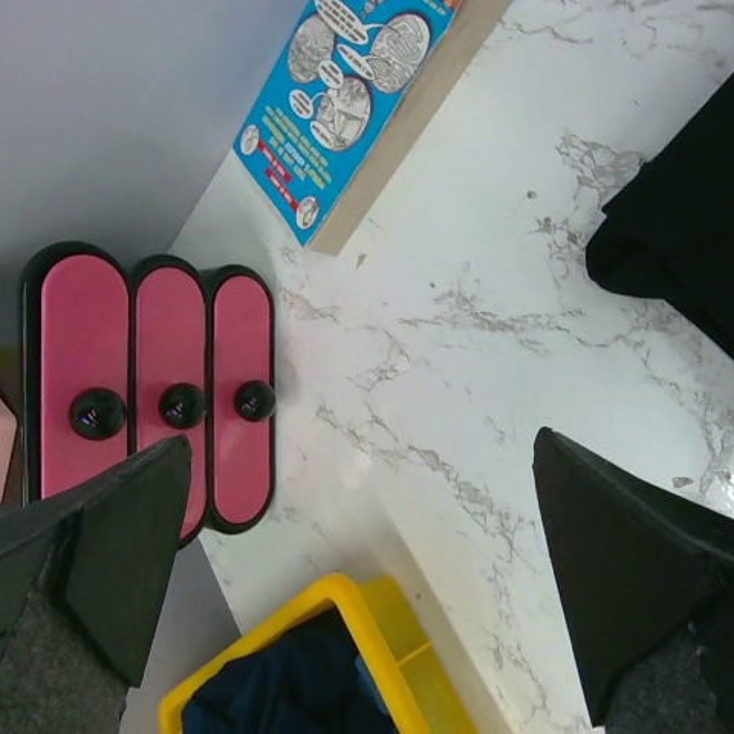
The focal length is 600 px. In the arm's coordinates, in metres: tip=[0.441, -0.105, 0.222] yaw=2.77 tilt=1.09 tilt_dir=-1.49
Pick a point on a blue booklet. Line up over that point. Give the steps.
Blue booklet: at (352, 54)
Where the gripper would land: (621, 417)
Gap right in the image ≈ -0.147 m
Gap up in the image ≈ 0.229 m
Image right, in the arm's axes = (cos(yaw), sin(yaw)) = (cos(2.77), sin(2.77)) = (-0.932, 0.363)
Image up, in the arm's axes = (-sin(yaw), cos(yaw)) = (-0.363, -0.932)
Move = gap right · image right + gap up · image up = -0.147 · (-0.932, 0.363) + 0.229 · (-0.363, -0.932) = (0.054, -0.267) m
New position = tip + move = (0.441, -0.105) + (0.054, -0.267) = (0.495, -0.372) m
Length of the move = √(0.054² + (-0.267)²) = 0.272 m
Lined up to begin with (within 0.02 m)? 0.272 ≥ 0.02, so no
